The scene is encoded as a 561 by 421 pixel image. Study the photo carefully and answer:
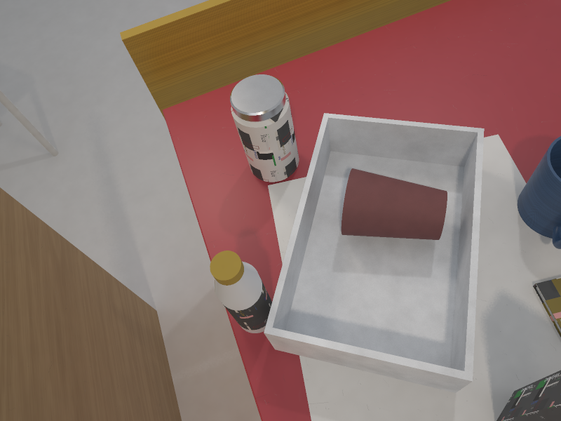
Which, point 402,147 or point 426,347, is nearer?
point 426,347

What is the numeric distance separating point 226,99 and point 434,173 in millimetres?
357

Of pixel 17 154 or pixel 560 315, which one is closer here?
pixel 560 315

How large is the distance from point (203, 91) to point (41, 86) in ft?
5.229

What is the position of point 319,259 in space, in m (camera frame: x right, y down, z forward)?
(0.050, 0.062, 0.552)

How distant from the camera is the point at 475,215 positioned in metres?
0.474

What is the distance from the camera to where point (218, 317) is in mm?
1330

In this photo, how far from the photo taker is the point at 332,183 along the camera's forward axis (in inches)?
23.88

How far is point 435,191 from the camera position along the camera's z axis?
0.498 meters

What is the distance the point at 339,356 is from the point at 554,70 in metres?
0.553

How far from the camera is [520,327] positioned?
48.0cm

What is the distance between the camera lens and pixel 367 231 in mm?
513

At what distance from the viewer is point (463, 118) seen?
63.7 centimetres

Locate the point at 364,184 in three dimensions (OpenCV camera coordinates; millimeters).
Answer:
(97, -30, 502)

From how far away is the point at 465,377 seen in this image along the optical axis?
395 mm

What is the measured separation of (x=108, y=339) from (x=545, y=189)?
86.9cm

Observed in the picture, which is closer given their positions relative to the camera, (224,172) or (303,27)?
(224,172)
